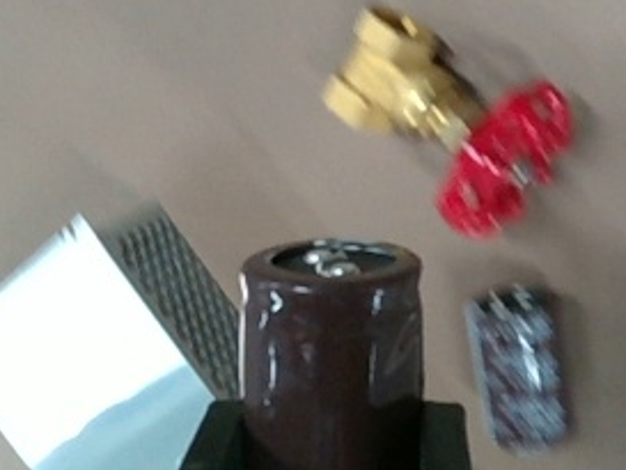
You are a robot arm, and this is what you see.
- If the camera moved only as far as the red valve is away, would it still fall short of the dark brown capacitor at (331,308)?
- no
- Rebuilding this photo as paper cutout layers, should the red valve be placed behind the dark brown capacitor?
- yes
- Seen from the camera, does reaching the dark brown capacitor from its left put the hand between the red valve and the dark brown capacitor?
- no
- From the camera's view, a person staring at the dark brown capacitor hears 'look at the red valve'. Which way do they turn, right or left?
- right
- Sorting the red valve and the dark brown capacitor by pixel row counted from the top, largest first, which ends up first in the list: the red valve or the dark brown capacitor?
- the dark brown capacitor
